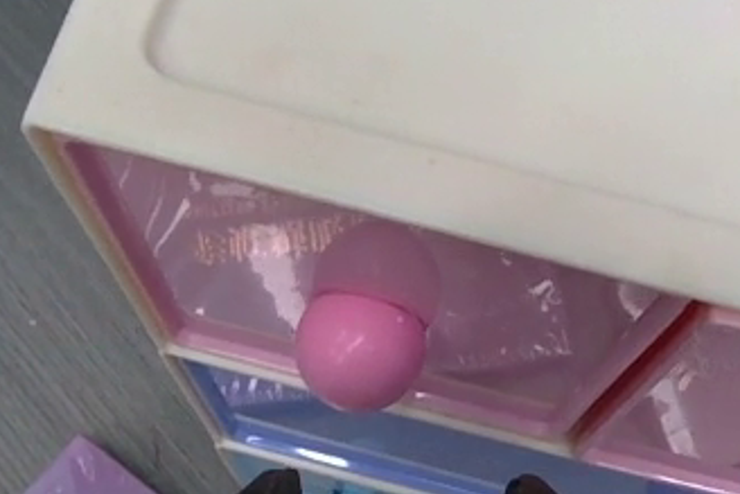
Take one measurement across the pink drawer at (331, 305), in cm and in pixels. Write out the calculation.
Real span ~ 7.1 cm
Edges: (110, 247), (614, 379)
Span in pixels = sqrt((614 - 110)**2 + (379 - 247)**2) = 521 px
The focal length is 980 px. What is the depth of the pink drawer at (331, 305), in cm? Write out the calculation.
Depth = focal length * real span / span in pixels = 980 * 7.1 / 521 = 13.4 cm
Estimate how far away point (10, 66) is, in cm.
37.6
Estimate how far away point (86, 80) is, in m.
0.10
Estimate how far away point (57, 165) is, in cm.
11.3
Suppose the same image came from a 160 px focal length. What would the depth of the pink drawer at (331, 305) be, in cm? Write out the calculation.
Depth = focal length * real span / span in pixels = 160 * 7.1 / 521 = 2.2 cm
